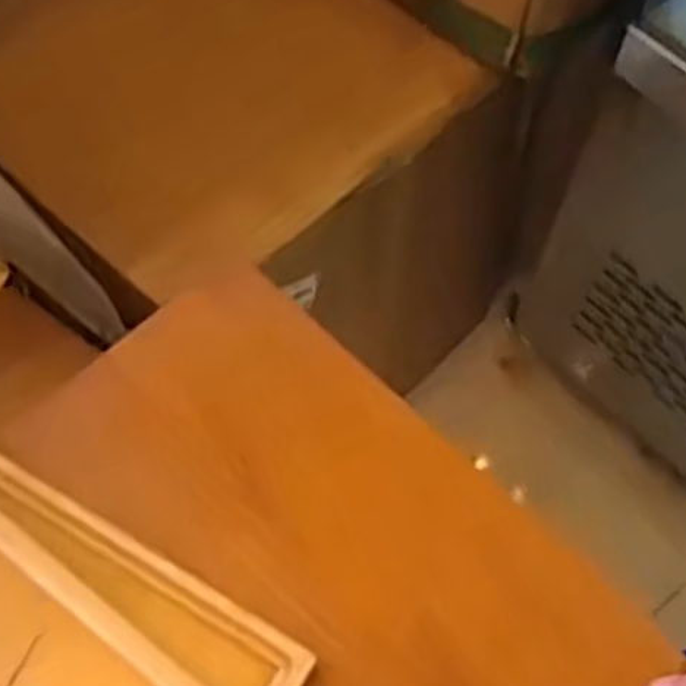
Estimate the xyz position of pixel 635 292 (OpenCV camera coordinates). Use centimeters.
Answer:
(31.2, -5.1, 110.2)

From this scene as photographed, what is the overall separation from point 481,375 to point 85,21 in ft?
2.437

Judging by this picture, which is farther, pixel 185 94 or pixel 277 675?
pixel 185 94

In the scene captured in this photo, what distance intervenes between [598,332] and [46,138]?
667mm

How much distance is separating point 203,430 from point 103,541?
89 millimetres

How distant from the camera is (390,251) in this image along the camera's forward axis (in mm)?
1175

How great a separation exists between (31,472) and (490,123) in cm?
74.2

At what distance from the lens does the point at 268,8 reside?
0.993 metres

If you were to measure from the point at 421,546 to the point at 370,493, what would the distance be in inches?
1.57

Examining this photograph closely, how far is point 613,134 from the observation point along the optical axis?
0.961 m

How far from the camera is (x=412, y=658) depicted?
50.9 cm

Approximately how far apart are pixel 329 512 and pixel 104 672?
146 millimetres

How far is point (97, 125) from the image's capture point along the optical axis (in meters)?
0.933

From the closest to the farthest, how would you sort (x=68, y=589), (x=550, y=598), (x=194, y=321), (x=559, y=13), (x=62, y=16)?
(x=68, y=589) < (x=550, y=598) < (x=194, y=321) < (x=559, y=13) < (x=62, y=16)

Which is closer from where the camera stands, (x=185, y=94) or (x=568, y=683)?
(x=568, y=683)

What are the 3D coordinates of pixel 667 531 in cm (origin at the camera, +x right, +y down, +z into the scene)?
(43.4, 25.5, 135.3)

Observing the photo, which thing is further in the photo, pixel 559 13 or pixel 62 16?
pixel 62 16

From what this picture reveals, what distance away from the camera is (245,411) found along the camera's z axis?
569 mm

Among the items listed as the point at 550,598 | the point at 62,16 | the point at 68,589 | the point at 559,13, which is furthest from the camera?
the point at 62,16

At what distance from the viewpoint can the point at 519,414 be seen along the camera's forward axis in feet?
4.765

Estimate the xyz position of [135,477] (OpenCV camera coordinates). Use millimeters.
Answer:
(-114, 74, 542)

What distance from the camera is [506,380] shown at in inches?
57.17

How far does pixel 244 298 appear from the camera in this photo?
1.998 ft
